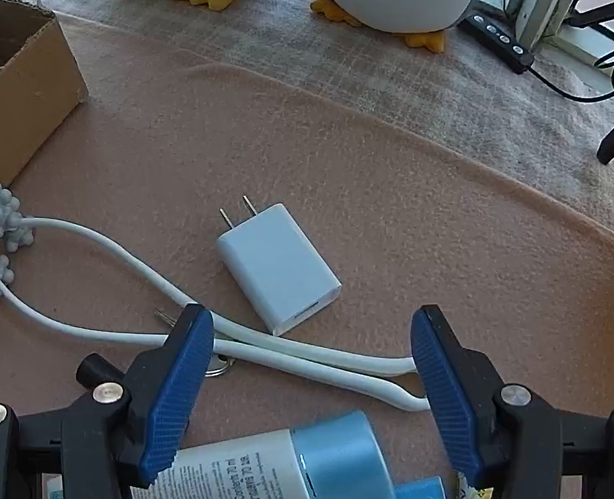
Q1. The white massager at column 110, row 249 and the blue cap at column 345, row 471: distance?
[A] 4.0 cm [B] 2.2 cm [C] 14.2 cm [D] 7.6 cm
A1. C

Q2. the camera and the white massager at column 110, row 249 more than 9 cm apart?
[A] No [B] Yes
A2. B

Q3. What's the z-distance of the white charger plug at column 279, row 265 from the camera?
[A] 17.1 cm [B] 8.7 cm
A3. A

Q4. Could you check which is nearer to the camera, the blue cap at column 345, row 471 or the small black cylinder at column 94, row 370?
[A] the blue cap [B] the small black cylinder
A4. A

